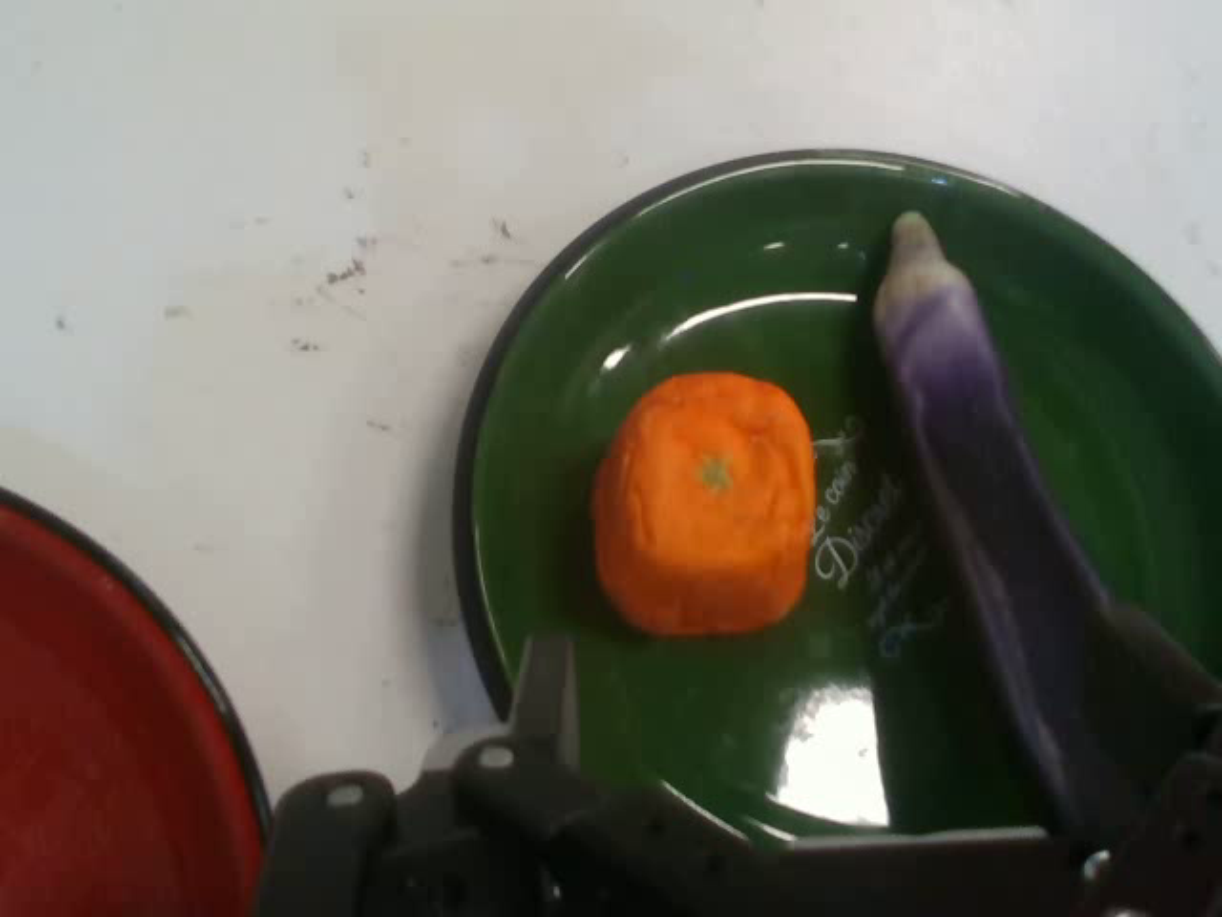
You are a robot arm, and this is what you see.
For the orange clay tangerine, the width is 5.6 cm.
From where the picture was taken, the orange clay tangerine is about 27.5 cm away.
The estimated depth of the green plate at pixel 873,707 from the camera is 31.0 cm.
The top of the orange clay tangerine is 5.0 cm above the table.
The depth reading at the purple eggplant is 26.8 cm.
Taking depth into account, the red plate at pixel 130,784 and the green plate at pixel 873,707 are 18.5 cm apart.
